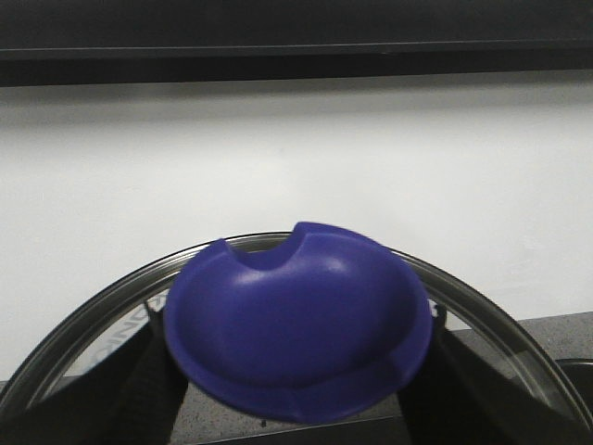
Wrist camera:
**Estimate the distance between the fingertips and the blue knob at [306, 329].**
Around 0.5 in, I'd say.

